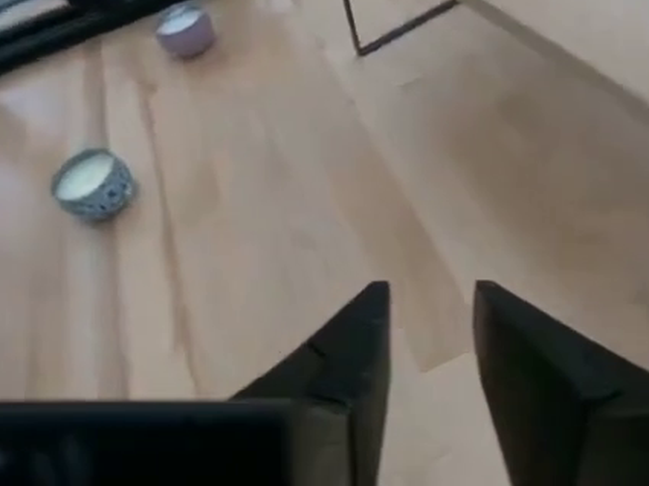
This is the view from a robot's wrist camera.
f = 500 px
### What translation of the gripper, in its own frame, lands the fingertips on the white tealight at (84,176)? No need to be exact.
left by 27 centimeters, then down by 6 centimeters, then forward by 31 centimeters

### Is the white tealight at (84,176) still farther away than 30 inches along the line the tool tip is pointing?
no

